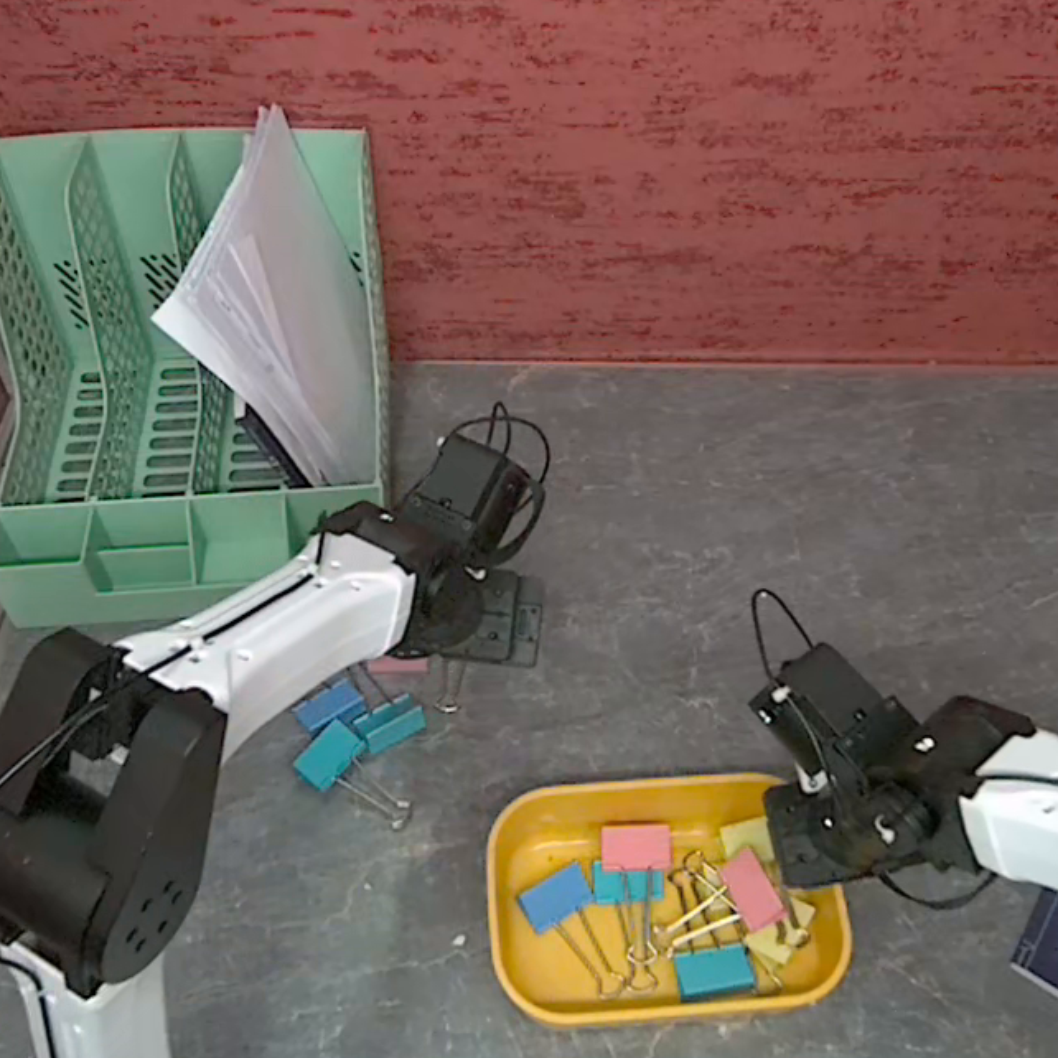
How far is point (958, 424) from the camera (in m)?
1.198
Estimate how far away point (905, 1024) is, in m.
0.835
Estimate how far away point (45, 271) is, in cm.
112.7
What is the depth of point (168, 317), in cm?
89.8
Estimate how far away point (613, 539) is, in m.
1.104
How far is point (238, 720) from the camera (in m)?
0.538
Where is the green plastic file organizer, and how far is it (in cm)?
(131, 457), 113.4 cm
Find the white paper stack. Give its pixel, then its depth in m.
(277, 284), 0.950 m
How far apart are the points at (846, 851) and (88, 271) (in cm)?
76.7
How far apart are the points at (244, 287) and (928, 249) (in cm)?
65.2
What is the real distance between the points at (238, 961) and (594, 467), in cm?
54.0
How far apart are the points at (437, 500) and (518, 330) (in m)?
0.521
